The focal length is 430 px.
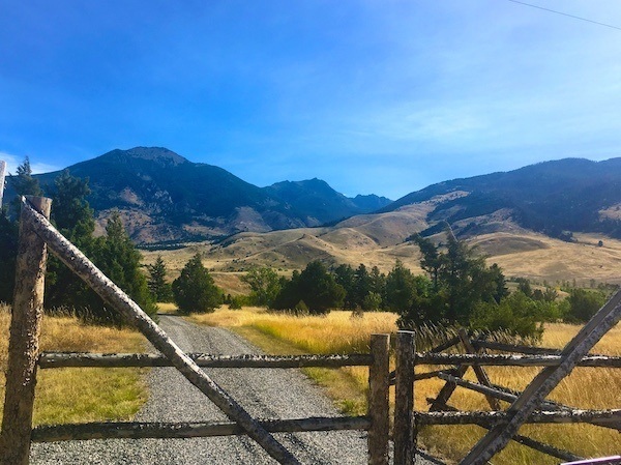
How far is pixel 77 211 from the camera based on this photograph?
39.2m

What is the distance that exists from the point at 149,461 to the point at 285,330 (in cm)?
1479

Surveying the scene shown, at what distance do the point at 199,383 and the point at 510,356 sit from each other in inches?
112

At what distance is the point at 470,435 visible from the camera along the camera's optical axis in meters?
6.76

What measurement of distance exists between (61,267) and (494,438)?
2427 centimetres

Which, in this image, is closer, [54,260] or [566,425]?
[566,425]

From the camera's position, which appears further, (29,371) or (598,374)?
(598,374)

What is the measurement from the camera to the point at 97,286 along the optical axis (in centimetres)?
316

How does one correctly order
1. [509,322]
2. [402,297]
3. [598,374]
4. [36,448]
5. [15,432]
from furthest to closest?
1. [402,297]
2. [509,322]
3. [598,374]
4. [36,448]
5. [15,432]

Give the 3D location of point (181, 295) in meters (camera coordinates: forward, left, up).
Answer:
(46.00, 13.82, -6.77)

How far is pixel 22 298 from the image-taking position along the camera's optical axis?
3119 mm

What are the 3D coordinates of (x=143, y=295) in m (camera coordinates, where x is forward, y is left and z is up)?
(24.80, 9.66, -3.65)

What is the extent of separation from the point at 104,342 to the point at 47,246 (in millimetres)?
14009

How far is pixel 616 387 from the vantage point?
25.0 feet

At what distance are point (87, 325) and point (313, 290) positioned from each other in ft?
69.4

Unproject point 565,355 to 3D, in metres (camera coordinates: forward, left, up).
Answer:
(3.87, -2.30, -1.11)

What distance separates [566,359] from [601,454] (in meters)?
3.05

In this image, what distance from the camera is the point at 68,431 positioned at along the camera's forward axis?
3244mm

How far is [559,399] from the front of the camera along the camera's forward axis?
7.72 m

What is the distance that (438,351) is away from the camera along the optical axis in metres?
8.07

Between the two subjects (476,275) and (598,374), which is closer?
(598,374)

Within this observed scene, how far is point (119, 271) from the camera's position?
23.6m

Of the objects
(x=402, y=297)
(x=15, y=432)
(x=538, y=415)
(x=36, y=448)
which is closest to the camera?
(x=15, y=432)
